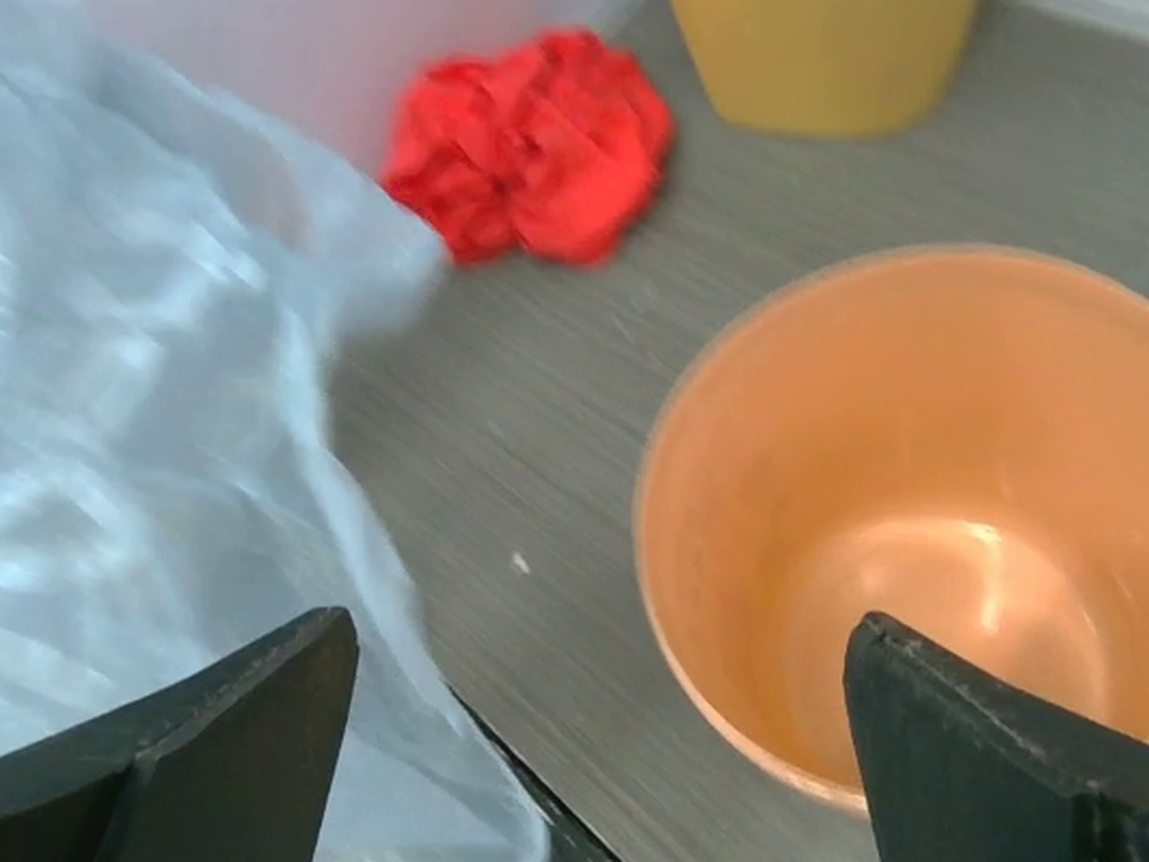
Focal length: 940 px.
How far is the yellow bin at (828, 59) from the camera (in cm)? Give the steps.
True size ≈ 19.9 cm
Edges: (696, 61), (957, 61)
Size in the image = 957 - 696 = 261 px
Distance from the camera = focal length · true size / size in the image = 940 · 19.9 / 261 = 71.7 cm
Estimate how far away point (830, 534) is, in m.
0.591
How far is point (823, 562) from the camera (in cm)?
59.9
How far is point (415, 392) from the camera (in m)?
0.791
